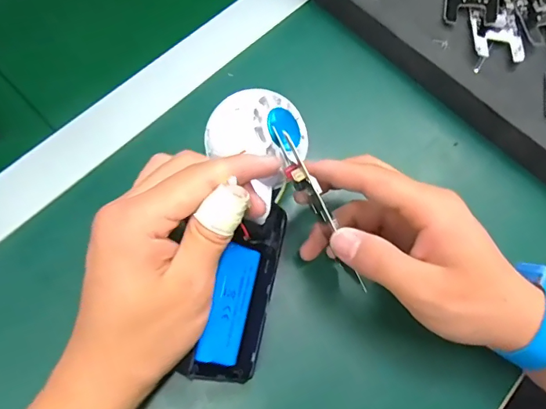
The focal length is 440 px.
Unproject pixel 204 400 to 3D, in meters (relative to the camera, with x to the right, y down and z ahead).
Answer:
(-0.041, 0.117, 0.260)

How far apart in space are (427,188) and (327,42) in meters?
0.176

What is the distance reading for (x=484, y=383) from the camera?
0.889 feet

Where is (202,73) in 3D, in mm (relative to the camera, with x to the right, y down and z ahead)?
(-57, -105, 351)

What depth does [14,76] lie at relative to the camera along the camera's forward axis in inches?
13.12

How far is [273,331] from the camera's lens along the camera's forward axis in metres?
0.283

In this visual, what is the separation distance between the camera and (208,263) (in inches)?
8.22

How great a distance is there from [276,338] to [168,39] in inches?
11.09

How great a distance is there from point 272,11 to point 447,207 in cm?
23.1

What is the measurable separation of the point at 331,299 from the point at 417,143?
137 millimetres

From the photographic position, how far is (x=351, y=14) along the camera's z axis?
348mm

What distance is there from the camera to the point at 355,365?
28.1cm

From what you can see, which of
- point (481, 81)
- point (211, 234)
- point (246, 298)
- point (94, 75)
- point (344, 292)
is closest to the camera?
point (211, 234)

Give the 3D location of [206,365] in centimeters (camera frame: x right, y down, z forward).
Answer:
(-3.6, 8.9, 24.0)

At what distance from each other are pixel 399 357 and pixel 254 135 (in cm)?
16.9

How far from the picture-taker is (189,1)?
40.8 centimetres

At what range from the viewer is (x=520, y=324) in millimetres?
226

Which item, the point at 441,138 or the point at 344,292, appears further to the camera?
the point at 441,138

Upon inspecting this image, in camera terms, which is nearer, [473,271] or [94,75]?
[473,271]

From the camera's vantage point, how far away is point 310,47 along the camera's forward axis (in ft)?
1.155

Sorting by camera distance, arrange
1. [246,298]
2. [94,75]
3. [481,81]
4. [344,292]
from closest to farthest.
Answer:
1. [246,298]
2. [344,292]
3. [481,81]
4. [94,75]

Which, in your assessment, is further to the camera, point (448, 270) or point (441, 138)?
point (441, 138)

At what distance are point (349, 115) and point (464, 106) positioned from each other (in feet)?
0.281
